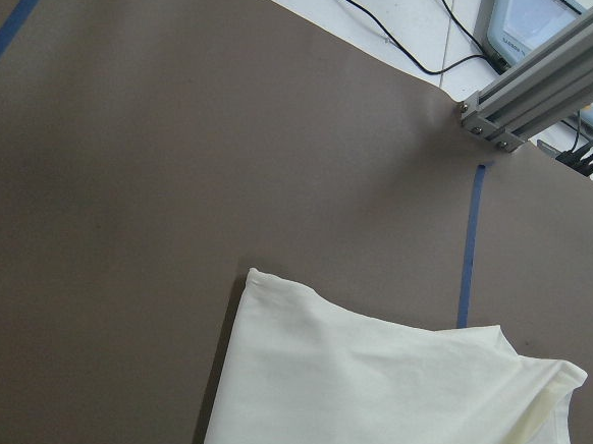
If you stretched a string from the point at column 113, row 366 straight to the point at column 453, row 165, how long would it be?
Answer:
It comes to 0.335 m.
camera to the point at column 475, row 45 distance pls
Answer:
About 0.681 m from the camera.
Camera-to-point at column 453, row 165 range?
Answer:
It's roughly 0.445 m from the lens.
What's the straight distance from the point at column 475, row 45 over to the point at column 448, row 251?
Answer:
Approximately 0.408 m.
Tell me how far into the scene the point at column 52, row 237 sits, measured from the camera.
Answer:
Estimated at 0.292 m.
